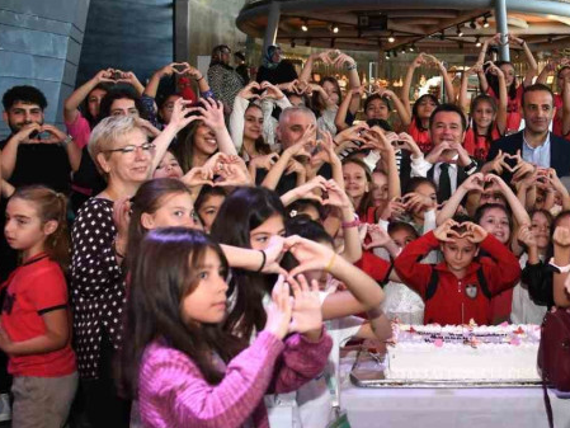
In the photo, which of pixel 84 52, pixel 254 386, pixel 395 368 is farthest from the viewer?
pixel 84 52

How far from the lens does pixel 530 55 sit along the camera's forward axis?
7.99 m

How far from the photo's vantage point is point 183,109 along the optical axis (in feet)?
14.6

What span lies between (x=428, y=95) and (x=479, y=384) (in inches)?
192

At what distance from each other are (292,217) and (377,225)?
1.13 meters

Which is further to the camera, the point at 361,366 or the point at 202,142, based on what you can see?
the point at 202,142

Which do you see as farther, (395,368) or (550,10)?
(550,10)

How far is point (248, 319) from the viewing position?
2.65 meters

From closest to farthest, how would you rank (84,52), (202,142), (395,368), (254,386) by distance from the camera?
(254,386) → (395,368) → (202,142) → (84,52)

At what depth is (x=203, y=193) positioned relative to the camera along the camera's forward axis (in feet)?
12.0

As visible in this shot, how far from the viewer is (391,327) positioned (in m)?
3.62

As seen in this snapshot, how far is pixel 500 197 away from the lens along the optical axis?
509 cm

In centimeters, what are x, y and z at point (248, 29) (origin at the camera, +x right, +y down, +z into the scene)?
(-61, -309, 1485)

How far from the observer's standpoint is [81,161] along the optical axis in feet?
18.0

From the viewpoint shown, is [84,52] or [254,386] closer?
[254,386]

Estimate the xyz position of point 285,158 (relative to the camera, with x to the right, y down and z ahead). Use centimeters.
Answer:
(0, -28, 443)

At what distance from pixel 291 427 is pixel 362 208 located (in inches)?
103

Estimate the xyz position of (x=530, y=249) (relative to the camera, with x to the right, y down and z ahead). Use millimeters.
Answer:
(1159, 169, 4055)

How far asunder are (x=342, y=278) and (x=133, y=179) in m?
1.43

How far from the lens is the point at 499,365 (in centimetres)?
327

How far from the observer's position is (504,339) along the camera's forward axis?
3.50 meters

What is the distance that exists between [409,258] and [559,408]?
119 centimetres

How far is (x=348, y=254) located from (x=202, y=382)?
1608 mm
